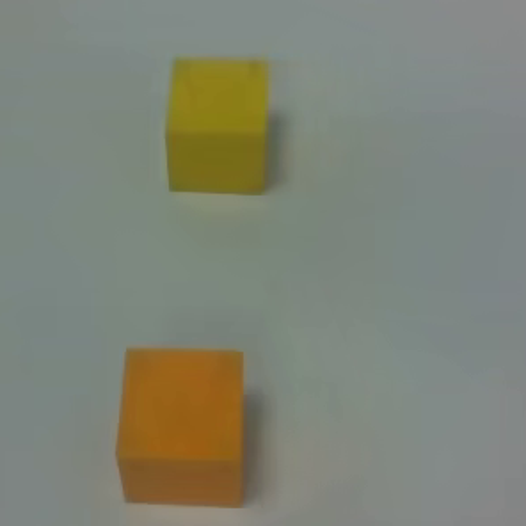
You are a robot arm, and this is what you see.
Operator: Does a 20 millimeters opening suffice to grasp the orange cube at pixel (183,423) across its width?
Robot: No
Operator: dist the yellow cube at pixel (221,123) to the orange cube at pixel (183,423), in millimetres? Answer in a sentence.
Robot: The orange cube at pixel (183,423) lies at a distance from the yellow cube at pixel (221,123) of about 131 millimeters.
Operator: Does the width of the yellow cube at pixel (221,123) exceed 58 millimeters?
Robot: No
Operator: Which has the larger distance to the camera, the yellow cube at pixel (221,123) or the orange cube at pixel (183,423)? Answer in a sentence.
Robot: Of the yellow cube at pixel (221,123) and the orange cube at pixel (183,423), the one farther from the camera is the yellow cube.
